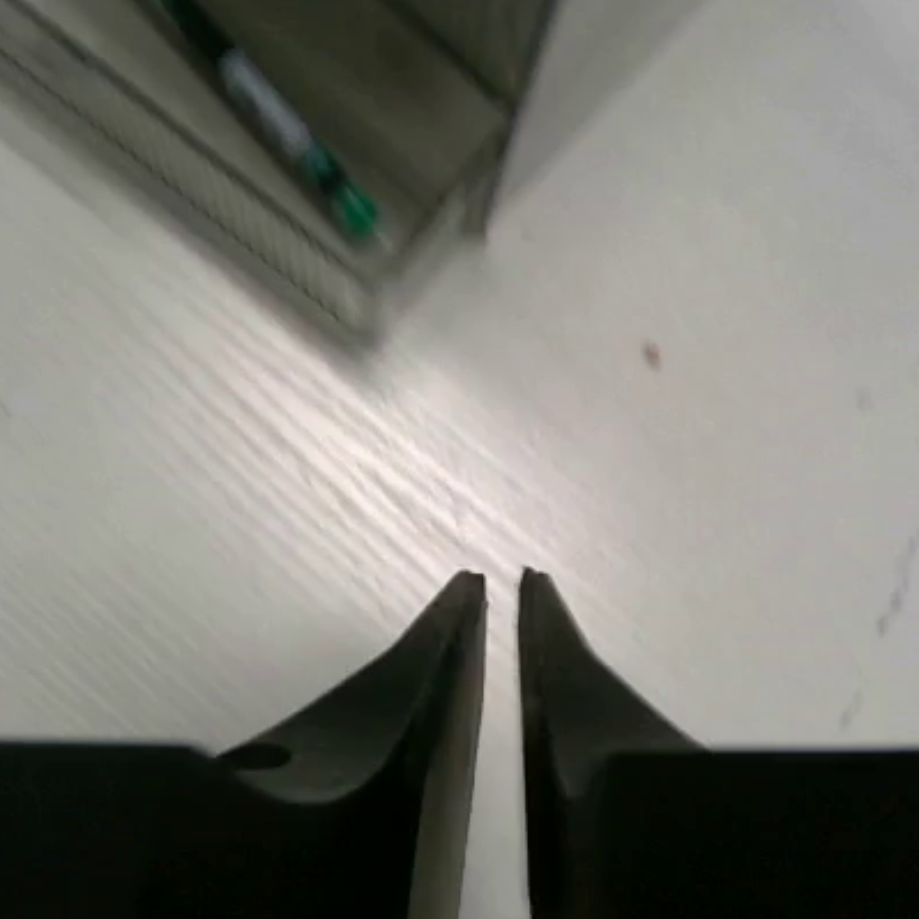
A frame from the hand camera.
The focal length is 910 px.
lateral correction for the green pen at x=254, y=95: left
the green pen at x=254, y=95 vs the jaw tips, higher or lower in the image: higher
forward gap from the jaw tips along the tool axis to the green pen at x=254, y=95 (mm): 182
